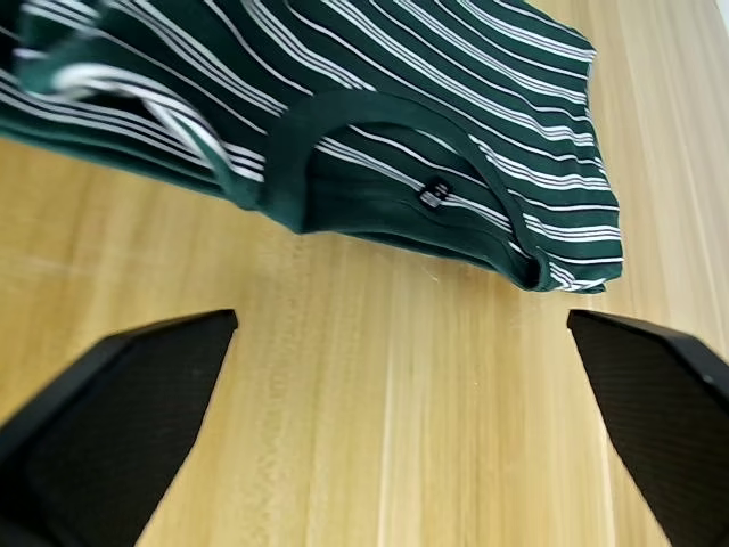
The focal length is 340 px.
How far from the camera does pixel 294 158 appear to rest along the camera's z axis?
154mm

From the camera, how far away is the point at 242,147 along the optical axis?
0.143m

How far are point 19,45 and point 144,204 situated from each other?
0.060 m

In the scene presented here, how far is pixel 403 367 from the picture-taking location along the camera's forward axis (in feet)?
0.585

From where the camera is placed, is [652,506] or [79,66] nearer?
[652,506]

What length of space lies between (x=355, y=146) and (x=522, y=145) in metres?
0.135

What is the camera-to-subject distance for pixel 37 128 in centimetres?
11.3

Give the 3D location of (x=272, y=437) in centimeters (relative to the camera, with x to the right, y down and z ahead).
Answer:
(-4.1, 6.0, 14.4)

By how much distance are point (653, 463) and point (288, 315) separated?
5.15 inches

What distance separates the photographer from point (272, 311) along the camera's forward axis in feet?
0.504

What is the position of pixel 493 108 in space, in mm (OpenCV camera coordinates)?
(82, -124, 233)

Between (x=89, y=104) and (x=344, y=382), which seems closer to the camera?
(x=89, y=104)

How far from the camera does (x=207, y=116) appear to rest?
13.6 centimetres

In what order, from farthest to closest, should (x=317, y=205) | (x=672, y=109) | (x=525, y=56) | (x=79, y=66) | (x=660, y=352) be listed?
(x=672, y=109) > (x=525, y=56) > (x=317, y=205) > (x=79, y=66) > (x=660, y=352)

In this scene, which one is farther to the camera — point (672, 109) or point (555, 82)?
point (672, 109)

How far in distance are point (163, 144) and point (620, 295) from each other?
31.2cm

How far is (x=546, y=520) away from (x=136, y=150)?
0.887 feet

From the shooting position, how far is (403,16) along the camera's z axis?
0.204m

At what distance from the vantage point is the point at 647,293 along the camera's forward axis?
290 millimetres

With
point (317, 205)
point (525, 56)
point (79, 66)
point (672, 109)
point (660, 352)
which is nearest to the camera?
point (660, 352)

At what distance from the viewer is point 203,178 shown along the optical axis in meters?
0.139

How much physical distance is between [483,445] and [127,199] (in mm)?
206

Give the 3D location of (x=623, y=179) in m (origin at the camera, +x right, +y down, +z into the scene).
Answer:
(0.225, -0.101, 0.309)
